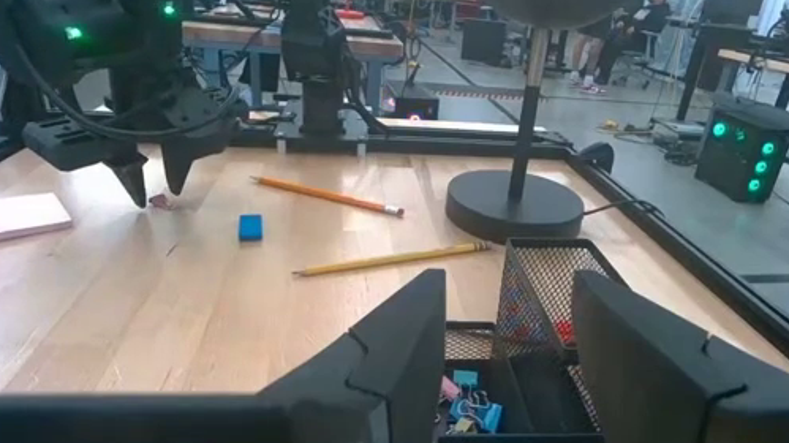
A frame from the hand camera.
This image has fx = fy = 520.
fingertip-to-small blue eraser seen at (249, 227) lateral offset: 7.9 inches left
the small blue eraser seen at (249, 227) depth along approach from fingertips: 13.8 inches
